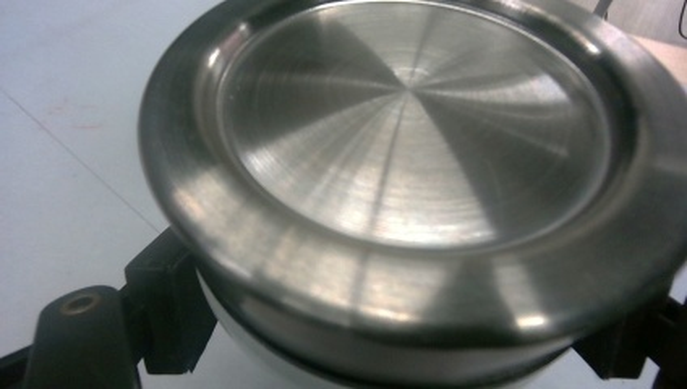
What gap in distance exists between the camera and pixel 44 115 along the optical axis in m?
0.25

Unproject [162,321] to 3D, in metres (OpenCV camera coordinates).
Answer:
(-0.039, 0.027, 0.075)

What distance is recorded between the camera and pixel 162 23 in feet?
1.07

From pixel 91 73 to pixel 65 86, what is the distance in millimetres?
21

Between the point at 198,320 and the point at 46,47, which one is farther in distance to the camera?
the point at 46,47

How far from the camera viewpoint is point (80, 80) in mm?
275

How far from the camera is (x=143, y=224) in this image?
7.56 inches

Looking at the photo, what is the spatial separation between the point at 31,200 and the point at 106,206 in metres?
0.05

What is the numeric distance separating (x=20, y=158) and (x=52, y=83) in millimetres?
82

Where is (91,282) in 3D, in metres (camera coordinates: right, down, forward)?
(-0.123, 0.044, 0.172)

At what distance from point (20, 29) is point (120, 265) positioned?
0.974 feet

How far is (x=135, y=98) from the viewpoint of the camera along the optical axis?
0.852ft

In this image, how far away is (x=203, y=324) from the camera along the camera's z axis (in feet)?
0.28

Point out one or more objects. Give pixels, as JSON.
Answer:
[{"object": "lid", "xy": [413, 153]}]

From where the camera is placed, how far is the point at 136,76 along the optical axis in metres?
0.28

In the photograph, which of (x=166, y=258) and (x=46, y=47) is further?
(x=46, y=47)

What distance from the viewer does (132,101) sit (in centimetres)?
25.7

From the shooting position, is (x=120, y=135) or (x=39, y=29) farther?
(x=39, y=29)
